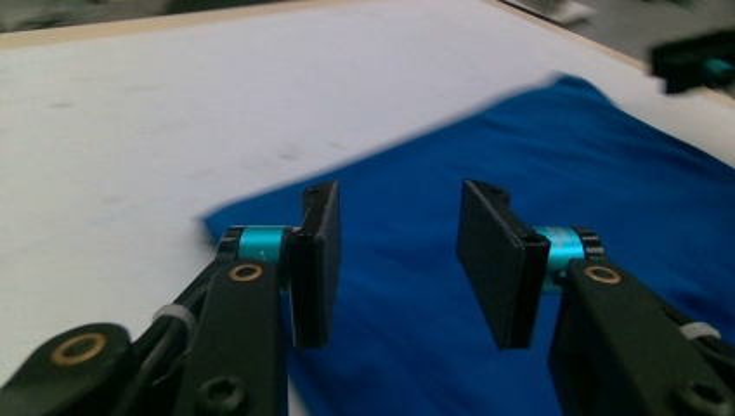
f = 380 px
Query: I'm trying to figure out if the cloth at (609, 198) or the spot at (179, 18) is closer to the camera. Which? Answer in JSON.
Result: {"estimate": "cloth at (609, 198)"}
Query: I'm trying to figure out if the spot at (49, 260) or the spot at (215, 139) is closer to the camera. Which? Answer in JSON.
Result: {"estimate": "spot at (49, 260)"}
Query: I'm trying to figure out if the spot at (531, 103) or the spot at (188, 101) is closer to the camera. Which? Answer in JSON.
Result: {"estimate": "spot at (188, 101)"}
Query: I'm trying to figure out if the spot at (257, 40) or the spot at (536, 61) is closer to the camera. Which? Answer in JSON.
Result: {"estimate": "spot at (257, 40)"}
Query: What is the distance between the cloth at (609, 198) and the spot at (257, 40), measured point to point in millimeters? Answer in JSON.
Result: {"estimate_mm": 314}
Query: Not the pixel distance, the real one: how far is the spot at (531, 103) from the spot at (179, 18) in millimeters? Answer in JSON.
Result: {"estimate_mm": 337}
